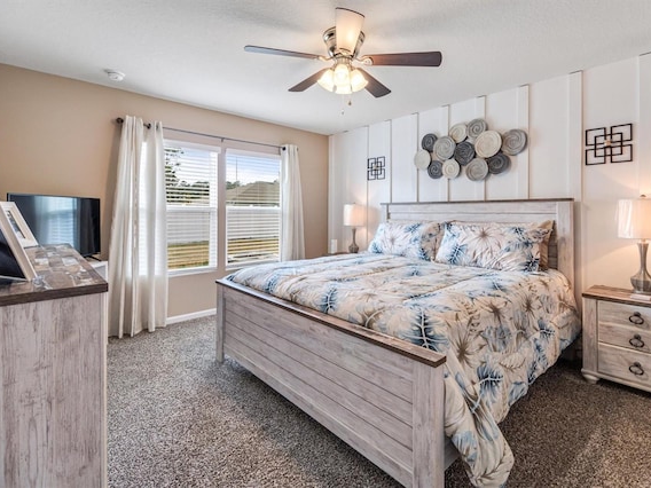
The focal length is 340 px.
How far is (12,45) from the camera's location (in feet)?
8.70

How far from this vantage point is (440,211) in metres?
3.79

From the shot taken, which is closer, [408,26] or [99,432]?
[99,432]

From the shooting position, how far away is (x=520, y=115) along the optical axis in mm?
3218

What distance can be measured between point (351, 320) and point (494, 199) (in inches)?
95.9

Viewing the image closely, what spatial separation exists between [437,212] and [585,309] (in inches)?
67.0

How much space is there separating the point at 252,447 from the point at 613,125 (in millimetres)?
3525

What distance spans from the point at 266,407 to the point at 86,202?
8.24 feet

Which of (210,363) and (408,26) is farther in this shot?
(210,363)

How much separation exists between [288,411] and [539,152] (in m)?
3.08

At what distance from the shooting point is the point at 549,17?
2.11 m

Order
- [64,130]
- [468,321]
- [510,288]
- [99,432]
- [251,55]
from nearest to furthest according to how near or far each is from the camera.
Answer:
1. [99,432]
2. [468,321]
3. [510,288]
4. [251,55]
5. [64,130]

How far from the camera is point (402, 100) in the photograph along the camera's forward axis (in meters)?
3.63

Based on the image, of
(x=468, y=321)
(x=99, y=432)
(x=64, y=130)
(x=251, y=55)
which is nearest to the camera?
(x=99, y=432)

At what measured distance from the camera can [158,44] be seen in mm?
2568

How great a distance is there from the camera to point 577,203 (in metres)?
2.90

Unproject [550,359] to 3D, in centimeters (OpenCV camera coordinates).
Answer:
(150, 77, 224)

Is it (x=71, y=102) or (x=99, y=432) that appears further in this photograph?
(x=71, y=102)

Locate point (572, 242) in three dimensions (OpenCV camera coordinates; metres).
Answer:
(2.12, -0.01, 2.87)

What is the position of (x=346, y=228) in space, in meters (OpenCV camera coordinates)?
(0.32, -0.23, 5.12)

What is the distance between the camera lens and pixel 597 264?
281cm

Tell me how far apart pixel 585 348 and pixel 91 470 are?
3063 millimetres

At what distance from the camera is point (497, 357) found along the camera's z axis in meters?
1.74
